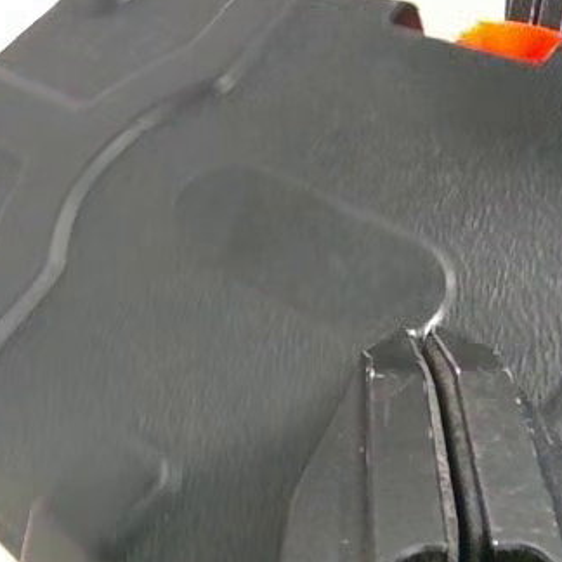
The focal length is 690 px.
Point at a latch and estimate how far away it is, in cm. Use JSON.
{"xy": [510, 35], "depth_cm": 13.8}
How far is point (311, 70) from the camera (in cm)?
17.3
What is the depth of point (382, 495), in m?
0.064
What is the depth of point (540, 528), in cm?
6.3
